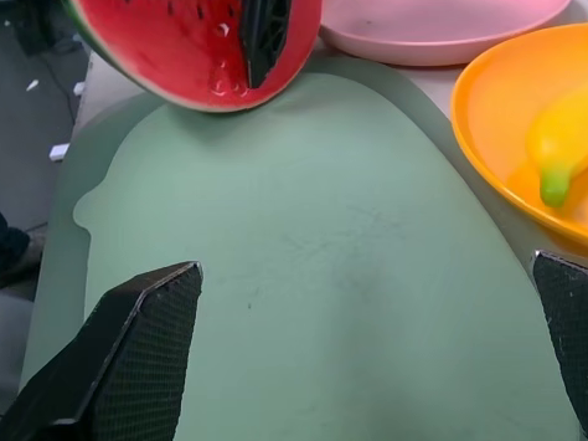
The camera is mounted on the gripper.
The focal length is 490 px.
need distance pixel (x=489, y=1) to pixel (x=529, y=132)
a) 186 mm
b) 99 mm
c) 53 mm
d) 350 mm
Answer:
a)
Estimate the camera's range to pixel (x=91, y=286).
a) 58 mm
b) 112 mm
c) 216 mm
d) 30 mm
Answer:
c)
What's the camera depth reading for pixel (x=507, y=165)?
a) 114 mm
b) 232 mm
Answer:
b)
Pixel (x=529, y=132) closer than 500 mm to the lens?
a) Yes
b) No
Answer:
a)
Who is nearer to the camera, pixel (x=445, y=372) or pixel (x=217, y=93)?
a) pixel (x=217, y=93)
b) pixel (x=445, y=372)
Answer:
b)
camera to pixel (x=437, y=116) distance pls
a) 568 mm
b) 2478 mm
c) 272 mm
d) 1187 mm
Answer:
c)
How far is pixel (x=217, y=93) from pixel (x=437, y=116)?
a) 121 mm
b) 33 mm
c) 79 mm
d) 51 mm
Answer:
a)
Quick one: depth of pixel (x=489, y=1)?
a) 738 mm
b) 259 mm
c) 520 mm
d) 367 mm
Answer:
d)
